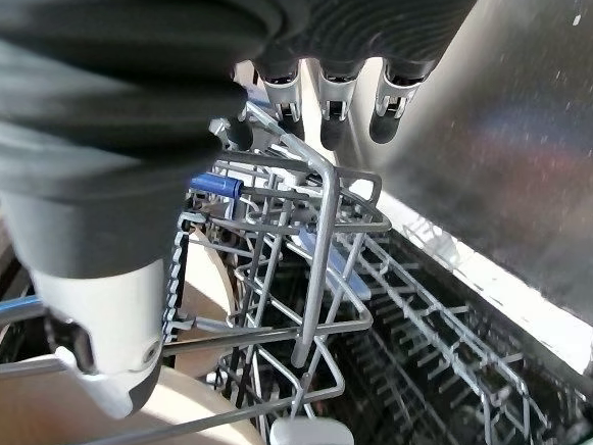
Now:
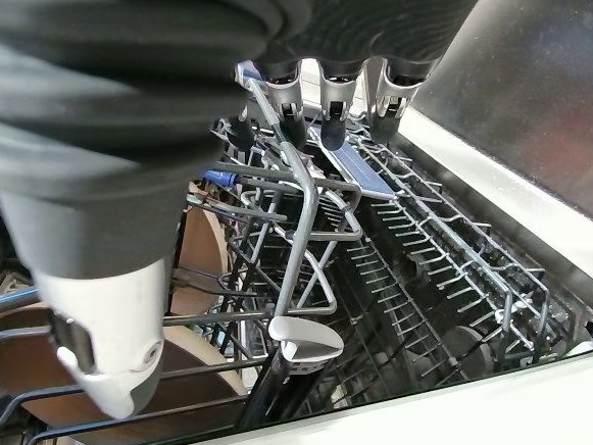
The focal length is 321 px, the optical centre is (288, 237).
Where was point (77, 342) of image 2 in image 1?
on the gripper
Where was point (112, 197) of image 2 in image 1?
on the gripper
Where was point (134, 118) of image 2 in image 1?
on the gripper
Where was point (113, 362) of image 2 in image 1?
on the gripper
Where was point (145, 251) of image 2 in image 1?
on the gripper
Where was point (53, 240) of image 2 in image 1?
on the gripper
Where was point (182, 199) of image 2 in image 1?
on the gripper
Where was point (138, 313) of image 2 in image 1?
on the gripper
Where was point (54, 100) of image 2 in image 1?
on the gripper
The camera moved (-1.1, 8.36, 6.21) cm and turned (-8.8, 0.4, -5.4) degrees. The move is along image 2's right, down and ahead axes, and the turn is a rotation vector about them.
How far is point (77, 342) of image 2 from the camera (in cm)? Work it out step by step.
Same point in image 1: it moves with the camera, so can't triangulate
Depth by eye: about 8.2 cm
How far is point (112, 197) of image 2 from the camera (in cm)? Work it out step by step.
Same point in image 1: it moves with the camera, so can't triangulate
Depth by eye: about 6.0 cm
